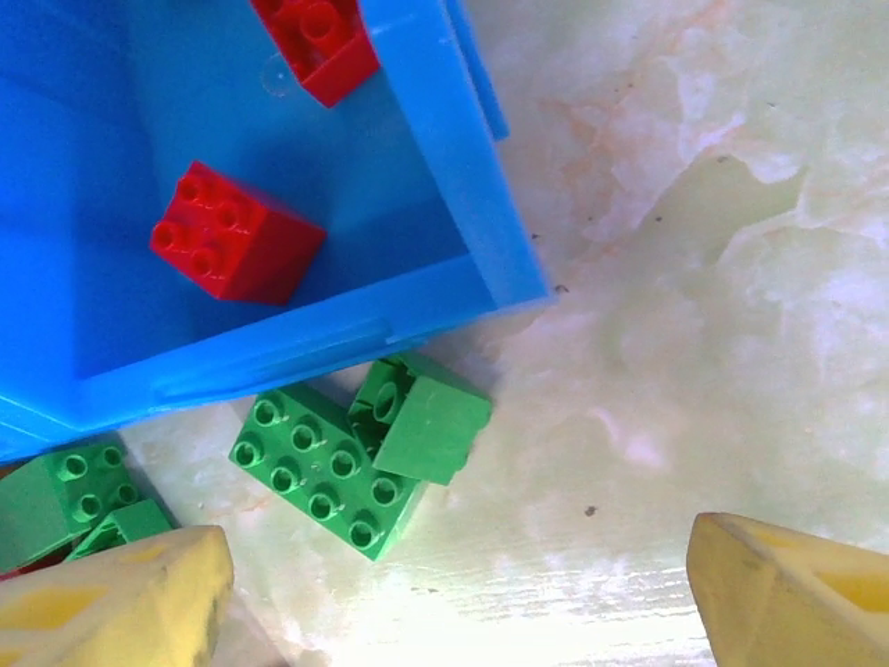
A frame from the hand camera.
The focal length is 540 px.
distance from fingertips to the green brick @ <297, 445> (centimetres): 10
the long red lego @ <245, 249> distance along gripper axis (centimetres): 9
lateral and vertical fingertip move to the long red lego @ <245, 249> (centimetres): left by 6 and up by 3
